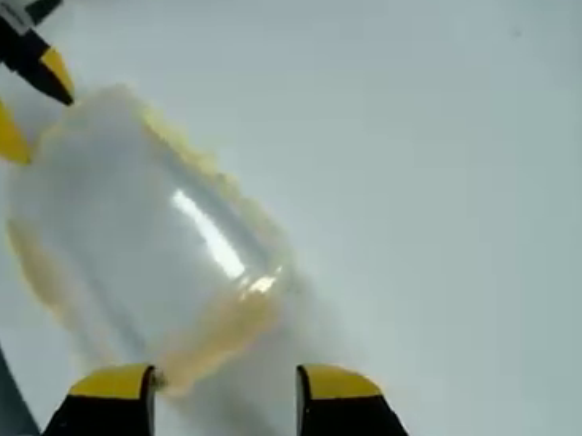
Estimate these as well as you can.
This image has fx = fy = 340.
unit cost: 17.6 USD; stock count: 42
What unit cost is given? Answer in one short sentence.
The unit cost given is 17.6 USD.
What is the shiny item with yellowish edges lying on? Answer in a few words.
On a white surface.
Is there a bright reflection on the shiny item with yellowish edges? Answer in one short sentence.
Yes, there is a bright streak of reflected light on it.
Say the depth of the wide white tabletop at (424, 105). I need it in centimetres. Just the number.
25.1
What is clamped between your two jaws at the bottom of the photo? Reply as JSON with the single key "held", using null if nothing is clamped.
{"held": null}
